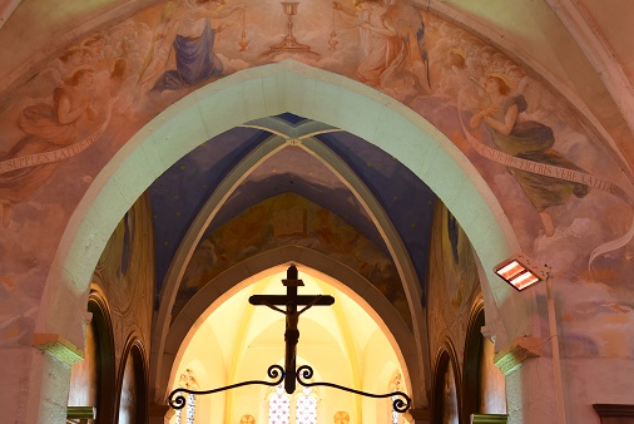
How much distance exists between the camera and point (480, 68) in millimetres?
7059

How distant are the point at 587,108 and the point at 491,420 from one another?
2.60 metres

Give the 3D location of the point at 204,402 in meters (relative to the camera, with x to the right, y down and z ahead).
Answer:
(-2.60, 4.40, 19.23)

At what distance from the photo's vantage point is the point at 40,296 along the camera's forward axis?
20.0 feet

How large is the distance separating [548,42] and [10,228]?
450 cm

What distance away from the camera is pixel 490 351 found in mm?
9156

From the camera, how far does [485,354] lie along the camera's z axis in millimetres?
9366

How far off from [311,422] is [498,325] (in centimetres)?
1450

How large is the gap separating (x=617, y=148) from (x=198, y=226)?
6819mm

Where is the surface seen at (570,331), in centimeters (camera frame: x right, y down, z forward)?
(183, 86, 604)

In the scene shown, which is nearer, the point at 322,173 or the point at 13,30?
the point at 13,30

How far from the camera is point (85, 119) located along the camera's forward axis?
679 cm

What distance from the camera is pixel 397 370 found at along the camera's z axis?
59.7ft

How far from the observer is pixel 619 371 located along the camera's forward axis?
19.4 feet

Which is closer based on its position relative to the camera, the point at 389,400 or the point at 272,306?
the point at 272,306

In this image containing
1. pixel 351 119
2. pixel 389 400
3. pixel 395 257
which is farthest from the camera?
pixel 389 400

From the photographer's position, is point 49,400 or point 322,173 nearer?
point 49,400

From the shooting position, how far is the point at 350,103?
726cm

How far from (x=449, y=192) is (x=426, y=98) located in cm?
81

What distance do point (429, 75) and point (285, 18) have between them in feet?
4.37

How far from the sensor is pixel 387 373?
18.4 meters

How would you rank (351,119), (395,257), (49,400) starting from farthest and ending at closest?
(395,257) > (351,119) > (49,400)

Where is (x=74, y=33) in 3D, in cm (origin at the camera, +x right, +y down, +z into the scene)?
(-202, -149, 692)
